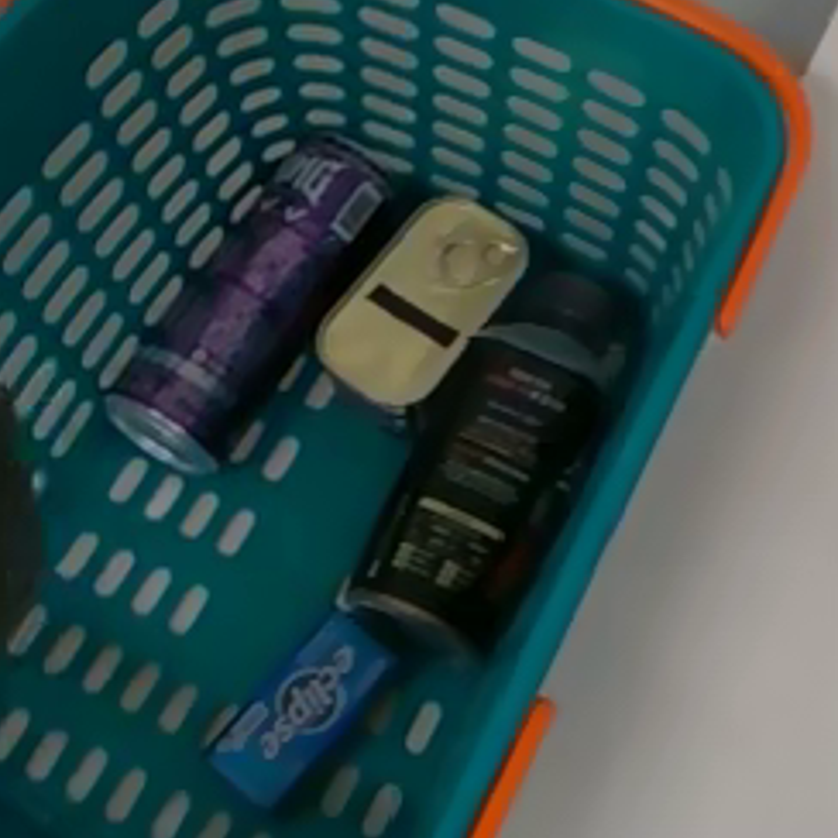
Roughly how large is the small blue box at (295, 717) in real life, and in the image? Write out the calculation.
Real size ≈ 7.3 cm
Edge pixels: (234, 782), (371, 637)
Size in pixels = √((371 - 234)² + (782 - 637)²) = 199 px
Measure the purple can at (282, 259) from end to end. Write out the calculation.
Real size ≈ 15.8 cm
Edge pixels: (146, 453), (358, 152)
Size in pixels = √((358 - 146)² + (453 - 152)²) = 368 px
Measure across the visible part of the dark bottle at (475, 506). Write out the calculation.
Real size ≈ 16.8 cm
Edge pixels: (414, 634), (583, 281)
Size in pixels = √((583 - 414)² + (634 - 281)²) = 391 px
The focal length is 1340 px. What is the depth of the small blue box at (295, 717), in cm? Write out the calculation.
Depth = focal length · real size / size in pixels = 1340 · 7.3 / 199 = 49.2 cm
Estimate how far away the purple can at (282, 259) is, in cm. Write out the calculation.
Depth = focal length · real size / size in pixels = 1340 · 15.8 / 368 = 57.5 cm
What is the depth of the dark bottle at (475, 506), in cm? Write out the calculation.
Depth = focal length · real size / size in pixels = 1340 · 16.8 / 391 = 57.6 cm
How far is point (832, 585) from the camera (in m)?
0.448
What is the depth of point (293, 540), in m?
0.577
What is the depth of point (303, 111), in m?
0.616
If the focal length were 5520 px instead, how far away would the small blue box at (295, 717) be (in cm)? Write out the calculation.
Depth = focal length · real size / size in pixels = 5520 · 7.3 / 199 = 202.5 cm
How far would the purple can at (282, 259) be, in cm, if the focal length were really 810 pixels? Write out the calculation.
Depth = focal length · real size / size in pixels = 810 · 15.8 / 368 = 34.8 cm
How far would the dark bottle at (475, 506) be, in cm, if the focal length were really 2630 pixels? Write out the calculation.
Depth = focal length · real size / size in pixels = 2630 · 16.8 / 391 = 113.0 cm
